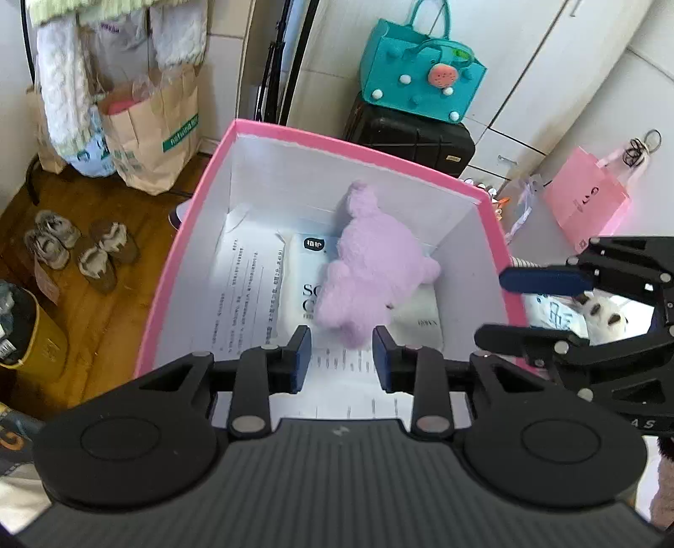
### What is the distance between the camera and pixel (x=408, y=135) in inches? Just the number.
28.7

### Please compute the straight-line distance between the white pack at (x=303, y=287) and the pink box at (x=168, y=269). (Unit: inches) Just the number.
4.6

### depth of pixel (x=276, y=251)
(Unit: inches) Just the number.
10.2

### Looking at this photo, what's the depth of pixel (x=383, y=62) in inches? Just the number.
23.6

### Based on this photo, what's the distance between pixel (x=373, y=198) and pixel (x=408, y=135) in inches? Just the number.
22.8

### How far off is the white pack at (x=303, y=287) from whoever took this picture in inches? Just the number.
8.9

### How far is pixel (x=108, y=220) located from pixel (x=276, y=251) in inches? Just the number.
36.8

